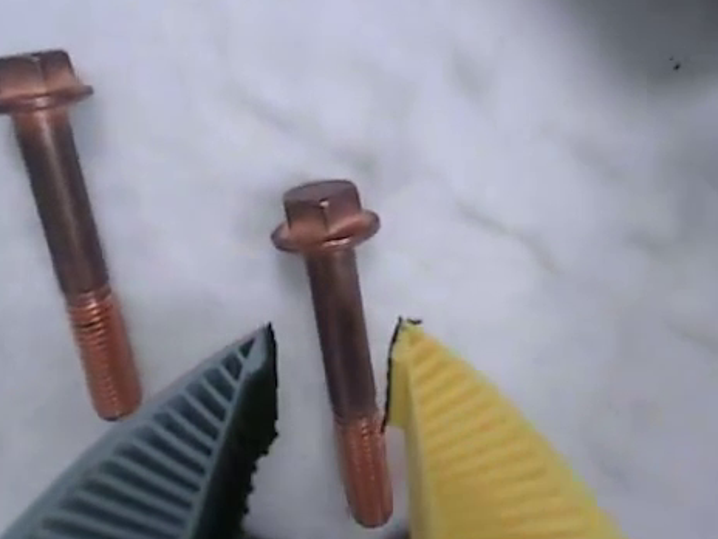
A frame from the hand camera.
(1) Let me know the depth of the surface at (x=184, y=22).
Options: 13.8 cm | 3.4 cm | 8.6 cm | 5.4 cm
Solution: 13.8 cm
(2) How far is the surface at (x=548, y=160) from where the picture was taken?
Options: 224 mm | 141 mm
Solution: 141 mm
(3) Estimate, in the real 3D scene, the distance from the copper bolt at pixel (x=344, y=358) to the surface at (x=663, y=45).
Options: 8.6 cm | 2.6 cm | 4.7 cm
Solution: 8.6 cm
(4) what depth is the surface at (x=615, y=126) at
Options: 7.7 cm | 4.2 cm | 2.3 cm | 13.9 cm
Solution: 13.9 cm
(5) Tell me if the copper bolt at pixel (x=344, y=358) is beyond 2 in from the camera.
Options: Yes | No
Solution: Yes
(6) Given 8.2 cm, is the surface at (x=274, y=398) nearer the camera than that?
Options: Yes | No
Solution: No
